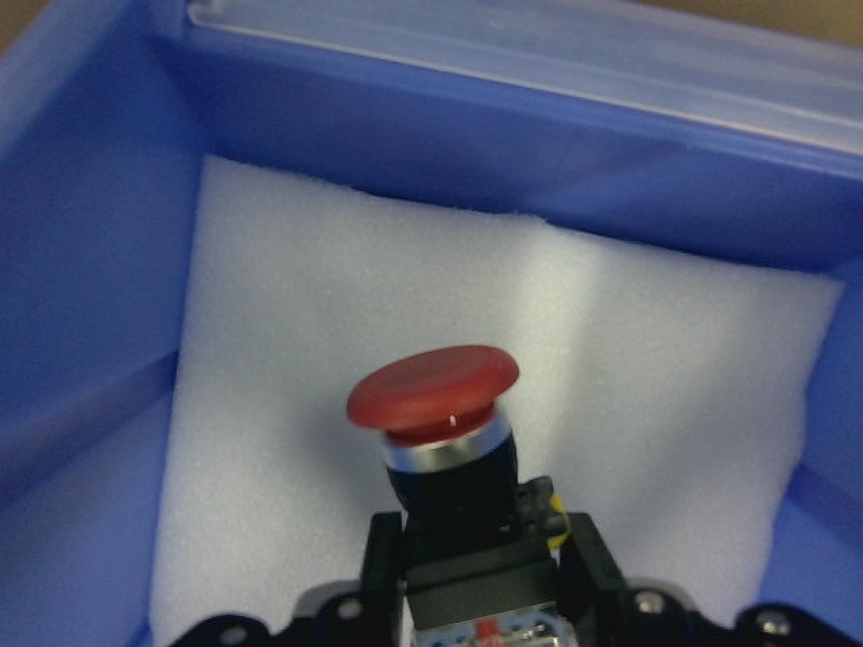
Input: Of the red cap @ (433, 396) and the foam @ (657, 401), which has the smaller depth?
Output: The red cap.
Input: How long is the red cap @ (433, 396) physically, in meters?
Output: ~0.039 meters.
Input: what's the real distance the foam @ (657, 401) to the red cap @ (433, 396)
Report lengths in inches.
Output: ~3.2 inches.
